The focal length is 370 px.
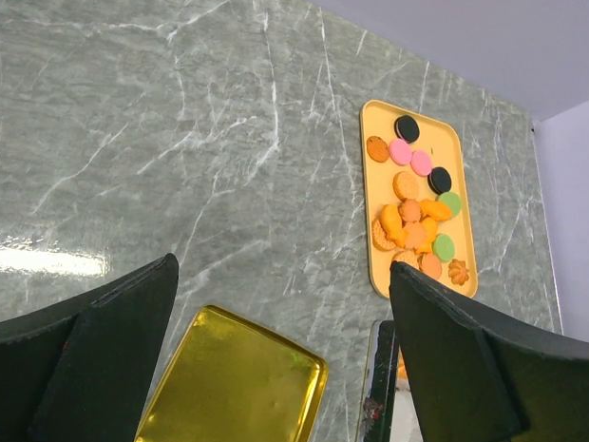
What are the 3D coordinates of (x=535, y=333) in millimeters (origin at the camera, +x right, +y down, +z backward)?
(51, 24, -77)

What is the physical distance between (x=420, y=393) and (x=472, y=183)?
2.132ft

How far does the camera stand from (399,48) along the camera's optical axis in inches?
26.14

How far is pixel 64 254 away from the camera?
13.74 inches

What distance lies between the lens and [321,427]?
0.43m

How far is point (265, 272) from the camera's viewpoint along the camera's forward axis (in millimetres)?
443

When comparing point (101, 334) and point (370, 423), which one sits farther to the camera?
point (370, 423)

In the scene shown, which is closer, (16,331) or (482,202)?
(16,331)

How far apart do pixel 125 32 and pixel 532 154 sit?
0.82 m

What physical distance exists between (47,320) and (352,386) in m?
0.44

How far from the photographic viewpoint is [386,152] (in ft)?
1.88

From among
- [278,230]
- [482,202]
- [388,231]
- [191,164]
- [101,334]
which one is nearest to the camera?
[101,334]

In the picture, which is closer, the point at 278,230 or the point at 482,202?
the point at 278,230

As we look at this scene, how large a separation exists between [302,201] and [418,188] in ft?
0.68

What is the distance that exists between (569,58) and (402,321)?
31.86 inches

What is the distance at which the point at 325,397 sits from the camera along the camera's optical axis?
443 mm

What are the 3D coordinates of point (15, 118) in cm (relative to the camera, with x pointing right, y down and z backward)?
(-26.7, -9.8, -35.5)

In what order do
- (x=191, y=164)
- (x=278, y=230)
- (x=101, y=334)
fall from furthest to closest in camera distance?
(x=278, y=230) > (x=191, y=164) > (x=101, y=334)

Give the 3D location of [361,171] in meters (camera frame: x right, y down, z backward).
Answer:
(0.100, -0.073, -0.553)

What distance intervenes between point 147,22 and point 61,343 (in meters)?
0.47

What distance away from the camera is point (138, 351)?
11.4 centimetres

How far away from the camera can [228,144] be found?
1.501ft

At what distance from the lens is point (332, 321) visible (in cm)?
47.1
